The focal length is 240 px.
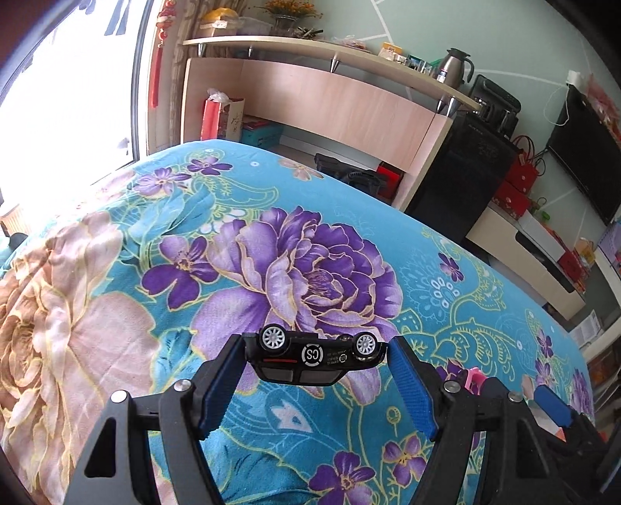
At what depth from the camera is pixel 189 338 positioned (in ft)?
0.48

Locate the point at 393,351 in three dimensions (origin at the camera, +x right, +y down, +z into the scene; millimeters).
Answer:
(36, 35, 102)

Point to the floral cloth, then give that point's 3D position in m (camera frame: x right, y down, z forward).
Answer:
(117, 311), at (-0.151, 0.028, 0.134)

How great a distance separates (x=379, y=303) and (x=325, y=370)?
5.07 inches

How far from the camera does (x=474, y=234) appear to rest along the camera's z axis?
1087 millimetres

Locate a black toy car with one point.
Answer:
(314,359)

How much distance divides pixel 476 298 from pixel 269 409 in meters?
0.28

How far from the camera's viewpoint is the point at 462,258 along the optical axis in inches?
12.03

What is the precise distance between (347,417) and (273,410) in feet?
0.17

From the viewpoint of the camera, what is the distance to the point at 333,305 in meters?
0.20

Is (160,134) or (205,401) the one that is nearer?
(205,401)

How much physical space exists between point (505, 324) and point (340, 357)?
0.29 meters

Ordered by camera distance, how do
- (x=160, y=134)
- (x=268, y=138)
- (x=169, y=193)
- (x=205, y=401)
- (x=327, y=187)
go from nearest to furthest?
(x=205, y=401) < (x=169, y=193) < (x=327, y=187) < (x=160, y=134) < (x=268, y=138)

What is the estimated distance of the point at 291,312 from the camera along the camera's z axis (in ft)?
0.60

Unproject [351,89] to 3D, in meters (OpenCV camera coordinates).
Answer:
(0.192, -0.977, 0.975)

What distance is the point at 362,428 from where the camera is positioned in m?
0.14

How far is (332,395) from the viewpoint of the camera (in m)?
0.15

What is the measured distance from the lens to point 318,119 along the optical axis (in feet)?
3.81

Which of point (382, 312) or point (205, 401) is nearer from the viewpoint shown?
point (205, 401)
